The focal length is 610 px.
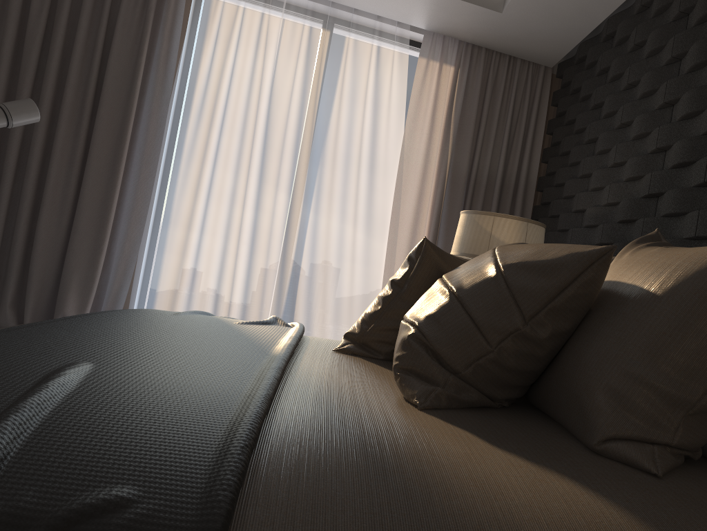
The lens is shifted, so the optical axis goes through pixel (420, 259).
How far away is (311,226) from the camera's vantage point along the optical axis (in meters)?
3.93

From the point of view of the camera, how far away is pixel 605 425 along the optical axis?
43.0 inches

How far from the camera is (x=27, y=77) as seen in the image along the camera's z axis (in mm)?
3328

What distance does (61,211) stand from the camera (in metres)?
3.38

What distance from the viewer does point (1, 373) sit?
3.04 ft

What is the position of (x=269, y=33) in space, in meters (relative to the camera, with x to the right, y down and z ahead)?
(-0.95, -1.42, 3.82)

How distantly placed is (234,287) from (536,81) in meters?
2.52

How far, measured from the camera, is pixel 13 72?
340cm

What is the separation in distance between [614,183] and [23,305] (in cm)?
323

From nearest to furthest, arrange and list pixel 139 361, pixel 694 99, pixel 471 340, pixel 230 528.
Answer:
pixel 230 528 → pixel 139 361 → pixel 471 340 → pixel 694 99

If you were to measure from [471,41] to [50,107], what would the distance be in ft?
8.48

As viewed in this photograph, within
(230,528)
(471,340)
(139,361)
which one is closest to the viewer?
(230,528)

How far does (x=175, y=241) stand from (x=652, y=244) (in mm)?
2963

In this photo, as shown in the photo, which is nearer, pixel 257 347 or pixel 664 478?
pixel 664 478

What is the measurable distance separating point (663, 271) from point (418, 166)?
298cm

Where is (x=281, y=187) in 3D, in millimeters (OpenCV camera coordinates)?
(-887, -457, 3878)

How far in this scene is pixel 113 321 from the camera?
1.59 meters

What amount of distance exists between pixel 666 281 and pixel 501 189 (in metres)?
3.06

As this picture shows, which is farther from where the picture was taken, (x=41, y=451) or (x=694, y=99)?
(x=694, y=99)

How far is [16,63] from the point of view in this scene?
3.41 meters

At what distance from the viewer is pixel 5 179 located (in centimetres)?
329

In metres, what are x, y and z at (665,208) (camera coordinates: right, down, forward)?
(0.98, -0.20, 2.42)

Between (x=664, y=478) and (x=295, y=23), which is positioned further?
(x=295, y=23)
